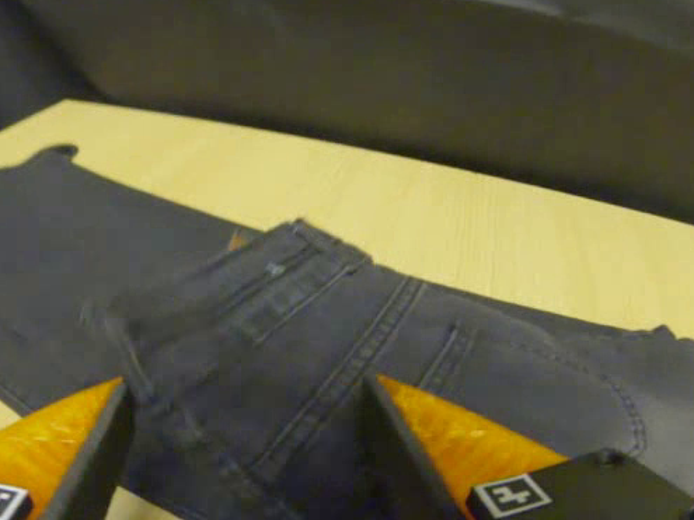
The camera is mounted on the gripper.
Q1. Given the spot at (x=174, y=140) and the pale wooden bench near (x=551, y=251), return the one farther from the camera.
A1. the spot at (x=174, y=140)

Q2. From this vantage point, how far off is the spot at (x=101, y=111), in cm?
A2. ~51.8 centimeters

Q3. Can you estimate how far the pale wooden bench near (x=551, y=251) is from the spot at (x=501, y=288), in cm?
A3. ~8.3 centimeters

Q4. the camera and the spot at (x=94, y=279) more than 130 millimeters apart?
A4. yes

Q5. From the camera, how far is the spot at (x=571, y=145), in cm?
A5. ~42.8 centimeters

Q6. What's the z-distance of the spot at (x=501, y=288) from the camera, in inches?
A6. ~13.1 inches

